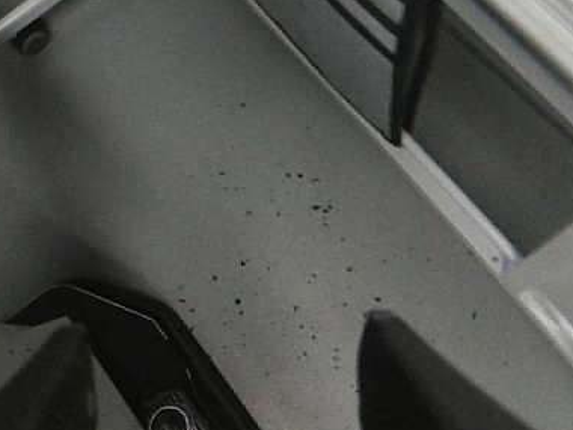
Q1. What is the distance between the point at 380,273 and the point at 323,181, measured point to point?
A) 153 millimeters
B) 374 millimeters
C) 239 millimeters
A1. A

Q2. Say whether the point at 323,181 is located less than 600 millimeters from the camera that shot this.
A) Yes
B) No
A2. B

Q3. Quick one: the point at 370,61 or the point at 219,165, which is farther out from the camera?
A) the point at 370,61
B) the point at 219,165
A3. B

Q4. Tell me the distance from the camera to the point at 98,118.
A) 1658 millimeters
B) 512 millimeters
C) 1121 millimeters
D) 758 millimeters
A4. C

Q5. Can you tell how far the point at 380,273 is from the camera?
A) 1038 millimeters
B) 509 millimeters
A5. A

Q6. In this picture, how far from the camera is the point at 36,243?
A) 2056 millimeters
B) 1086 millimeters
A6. B

